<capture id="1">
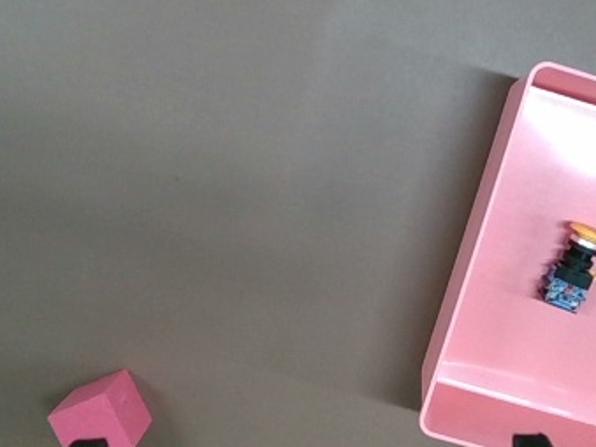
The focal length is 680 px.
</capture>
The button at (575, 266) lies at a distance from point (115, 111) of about 45 cm.
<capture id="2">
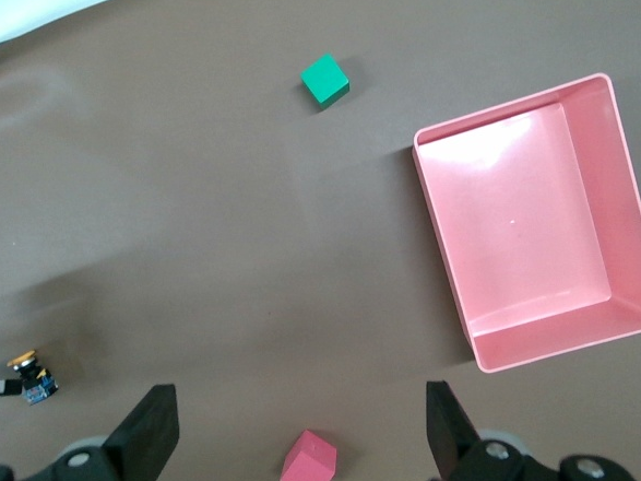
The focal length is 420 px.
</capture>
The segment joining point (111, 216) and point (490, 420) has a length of 67 cm.
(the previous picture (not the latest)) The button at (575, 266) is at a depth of 60 cm.
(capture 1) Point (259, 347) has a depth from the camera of 67 cm.
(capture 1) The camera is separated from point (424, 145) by 63 cm.
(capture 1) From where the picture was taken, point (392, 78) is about 62 cm away.
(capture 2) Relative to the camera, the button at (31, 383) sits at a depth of 66 cm.
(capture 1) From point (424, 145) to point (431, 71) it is 7 cm.
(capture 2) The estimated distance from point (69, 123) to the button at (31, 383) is 41 cm.
